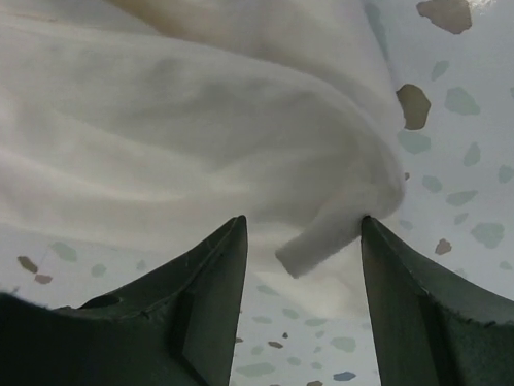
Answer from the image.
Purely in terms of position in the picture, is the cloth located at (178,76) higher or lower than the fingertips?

In the picture, the cloth located at (178,76) appears higher than the fingertips.

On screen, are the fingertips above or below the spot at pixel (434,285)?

In the picture, the fingertips are above the spot at pixel (434,285).

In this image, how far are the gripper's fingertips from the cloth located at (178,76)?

About 6.6 centimetres straight-line.

